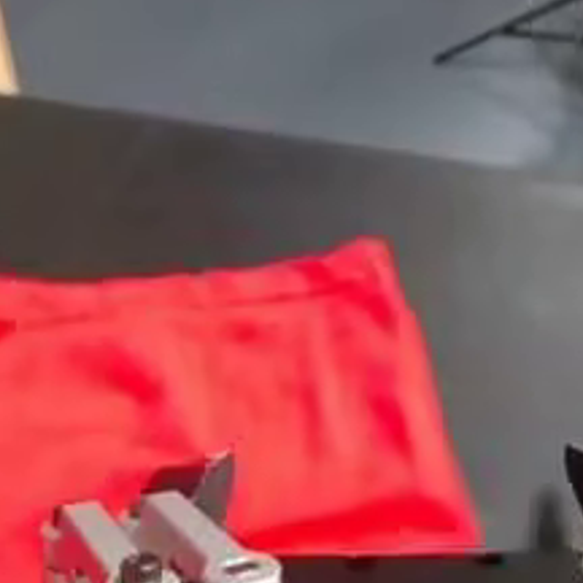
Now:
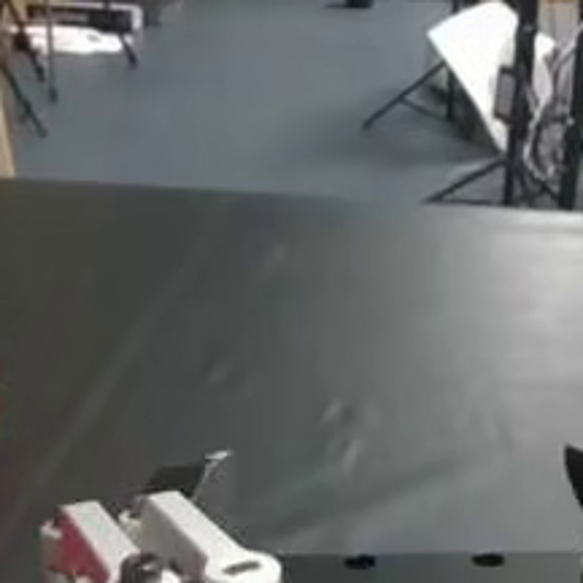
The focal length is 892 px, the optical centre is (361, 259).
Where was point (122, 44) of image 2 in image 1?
out of view
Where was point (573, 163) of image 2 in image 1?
out of view
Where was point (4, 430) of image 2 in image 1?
out of view
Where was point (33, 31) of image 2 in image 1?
out of view
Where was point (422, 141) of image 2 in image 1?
out of view
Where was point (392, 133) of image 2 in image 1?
out of view
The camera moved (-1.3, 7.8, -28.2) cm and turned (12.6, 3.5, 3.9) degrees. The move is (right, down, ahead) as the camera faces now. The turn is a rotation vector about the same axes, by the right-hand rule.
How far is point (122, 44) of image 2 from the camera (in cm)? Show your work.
Same point in image 1: out of view, so can't triangulate
Depth by eye ≈ 447.4 cm
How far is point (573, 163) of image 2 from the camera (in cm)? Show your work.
Same point in image 1: out of view, so can't triangulate
Depth by eye ≈ 221.8 cm
